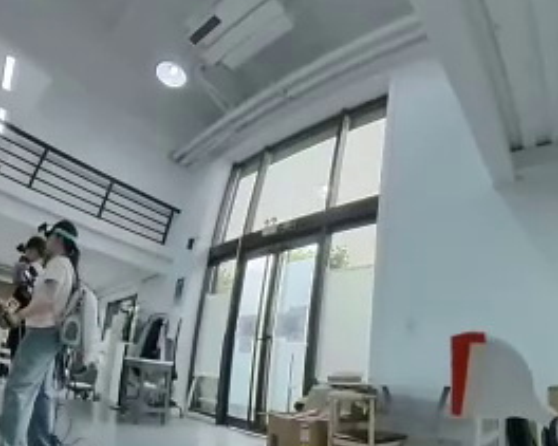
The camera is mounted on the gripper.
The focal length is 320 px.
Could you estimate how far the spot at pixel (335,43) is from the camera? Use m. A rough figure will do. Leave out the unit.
4.44
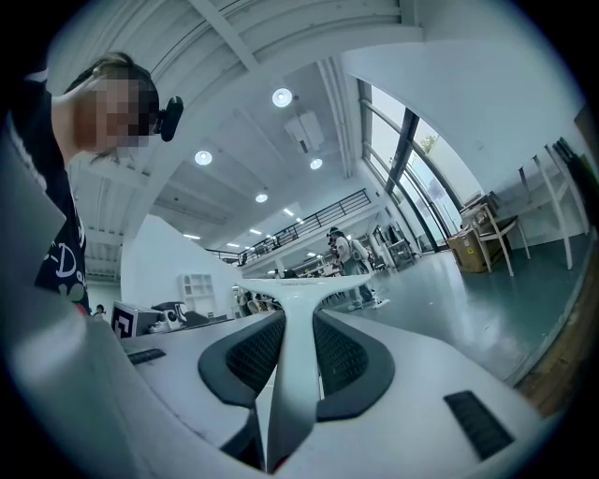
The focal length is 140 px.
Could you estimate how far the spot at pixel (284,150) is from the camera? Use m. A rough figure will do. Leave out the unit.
4.77
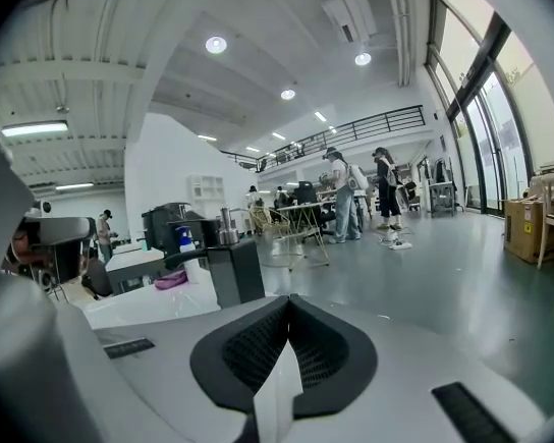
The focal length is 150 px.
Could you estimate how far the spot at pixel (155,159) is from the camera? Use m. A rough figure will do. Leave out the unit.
2.80
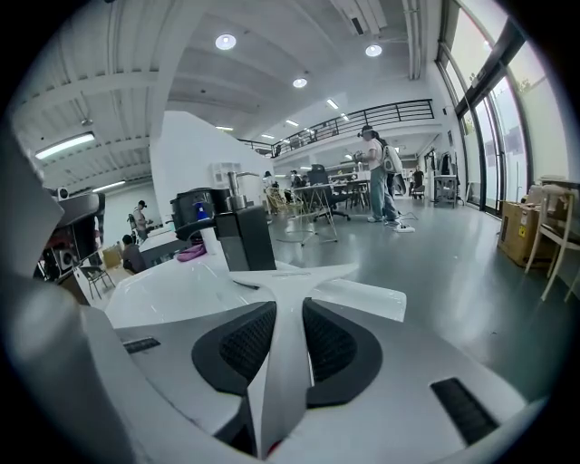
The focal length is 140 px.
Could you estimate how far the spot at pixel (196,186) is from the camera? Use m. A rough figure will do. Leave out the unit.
2.91
